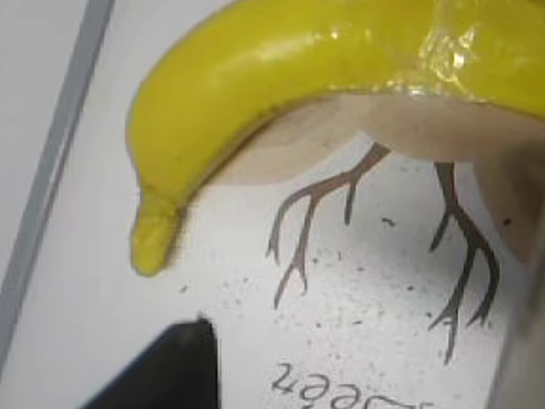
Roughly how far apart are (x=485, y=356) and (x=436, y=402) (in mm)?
20

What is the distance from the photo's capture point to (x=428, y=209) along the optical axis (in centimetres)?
27.1

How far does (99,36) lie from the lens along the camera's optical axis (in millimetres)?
293

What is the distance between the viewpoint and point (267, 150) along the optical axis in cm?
28.0

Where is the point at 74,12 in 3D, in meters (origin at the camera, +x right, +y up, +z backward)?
(-0.061, 0.060, -0.296)

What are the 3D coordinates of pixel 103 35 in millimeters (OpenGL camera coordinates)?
(-52, 53, -293)

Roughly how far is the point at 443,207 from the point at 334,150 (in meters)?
0.04

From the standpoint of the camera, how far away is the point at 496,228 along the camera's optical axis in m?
0.27

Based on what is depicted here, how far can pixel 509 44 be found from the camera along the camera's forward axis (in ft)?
0.77

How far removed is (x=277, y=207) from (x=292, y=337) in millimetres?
39

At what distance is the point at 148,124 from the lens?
0.26 metres

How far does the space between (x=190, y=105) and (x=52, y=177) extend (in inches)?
2.52

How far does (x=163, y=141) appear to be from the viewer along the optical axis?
261 mm

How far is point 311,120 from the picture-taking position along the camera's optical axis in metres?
0.28

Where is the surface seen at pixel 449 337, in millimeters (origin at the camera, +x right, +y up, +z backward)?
(52, -39, -272)

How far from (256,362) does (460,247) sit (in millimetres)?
71

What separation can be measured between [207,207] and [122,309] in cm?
4.1

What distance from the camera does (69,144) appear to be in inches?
11.62
